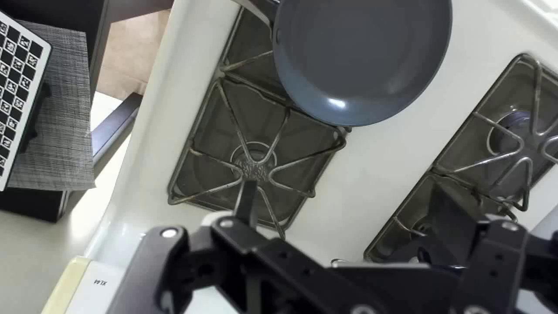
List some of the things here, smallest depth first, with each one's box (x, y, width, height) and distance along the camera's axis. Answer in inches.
dark gray frying pan: [234, 0, 218, 126]; 17.2 in
black and white calibration board: [0, 11, 51, 180]; 20.0 in
white gas stove: [86, 0, 472, 268]; 22.6 in
gray woven placemat: [8, 21, 87, 170]; 25.9 in

